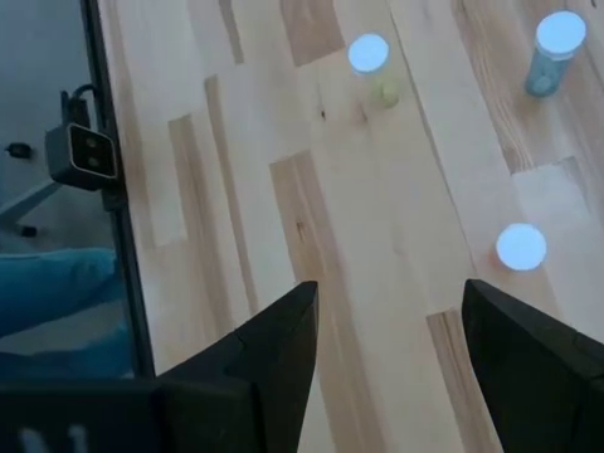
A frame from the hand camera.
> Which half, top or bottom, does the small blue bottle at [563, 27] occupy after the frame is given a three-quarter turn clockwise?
top
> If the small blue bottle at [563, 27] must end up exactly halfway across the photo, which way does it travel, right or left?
left
